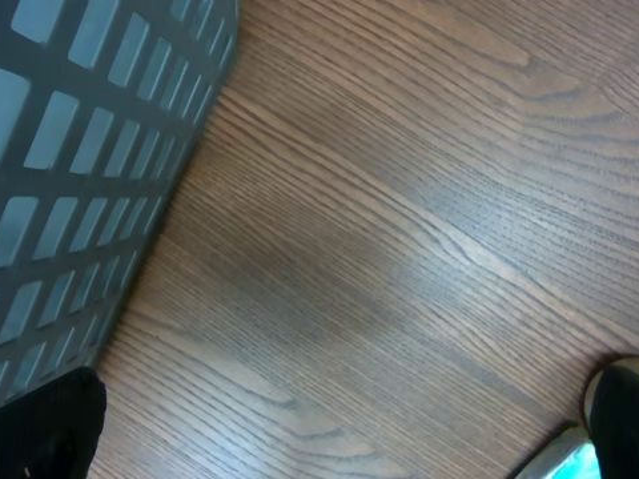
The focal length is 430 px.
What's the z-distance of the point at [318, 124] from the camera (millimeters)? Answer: About 295 millimeters
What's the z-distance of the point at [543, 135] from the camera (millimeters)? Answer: About 280 millimeters
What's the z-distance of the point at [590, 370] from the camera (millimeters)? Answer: About 285 millimeters
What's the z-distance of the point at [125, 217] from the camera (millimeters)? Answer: About 226 millimeters
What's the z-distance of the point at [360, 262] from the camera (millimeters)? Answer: About 297 millimeters
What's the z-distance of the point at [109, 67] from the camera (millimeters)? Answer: About 153 millimeters
